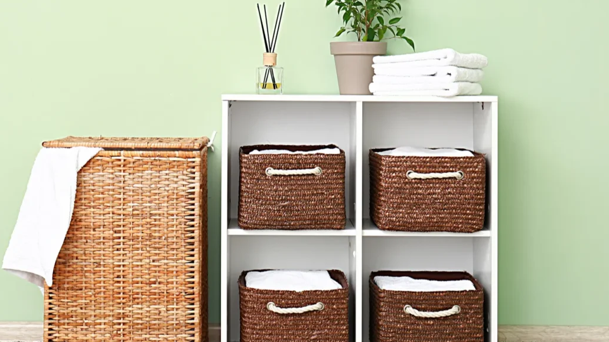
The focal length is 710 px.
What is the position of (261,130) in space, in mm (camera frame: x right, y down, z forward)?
(-141, -134, 2330)

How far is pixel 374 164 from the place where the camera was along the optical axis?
7.07 feet

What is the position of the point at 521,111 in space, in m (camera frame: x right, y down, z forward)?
(0.72, -0.20, 2.35)

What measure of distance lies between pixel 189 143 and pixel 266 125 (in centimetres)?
36

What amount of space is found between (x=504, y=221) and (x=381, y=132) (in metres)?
0.51

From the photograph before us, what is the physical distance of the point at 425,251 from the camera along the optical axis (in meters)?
2.37

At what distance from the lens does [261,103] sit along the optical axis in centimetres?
232

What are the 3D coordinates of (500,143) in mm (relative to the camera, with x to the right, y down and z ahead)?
(650, -91, 2354)

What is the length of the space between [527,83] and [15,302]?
1860 millimetres

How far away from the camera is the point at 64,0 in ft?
7.50

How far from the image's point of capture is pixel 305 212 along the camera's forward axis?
2049 millimetres

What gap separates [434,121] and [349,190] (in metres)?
0.36

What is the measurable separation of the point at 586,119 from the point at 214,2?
1287 mm

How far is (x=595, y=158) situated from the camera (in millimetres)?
2366

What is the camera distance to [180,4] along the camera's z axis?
230 cm

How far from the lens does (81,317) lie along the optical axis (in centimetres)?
203

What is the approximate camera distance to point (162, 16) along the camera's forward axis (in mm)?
2300

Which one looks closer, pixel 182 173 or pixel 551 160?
pixel 182 173

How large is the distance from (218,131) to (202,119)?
6cm
